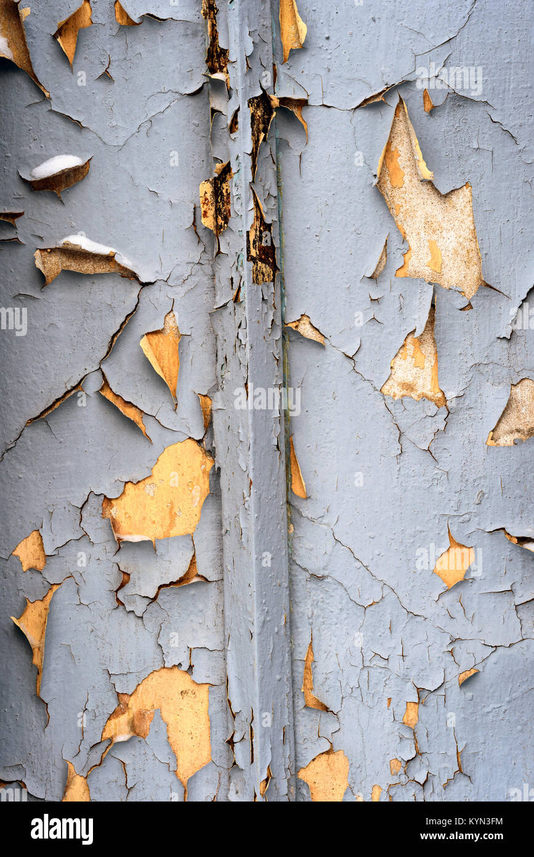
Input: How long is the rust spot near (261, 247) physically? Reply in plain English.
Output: The overall length of the rust spot near (261, 247) works out to 2.6 inches.
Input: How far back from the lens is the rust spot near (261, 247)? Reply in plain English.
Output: Along the camera's viewing axis, the rust spot near (261, 247) is 16.5 inches out.
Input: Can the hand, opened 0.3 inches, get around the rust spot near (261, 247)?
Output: no
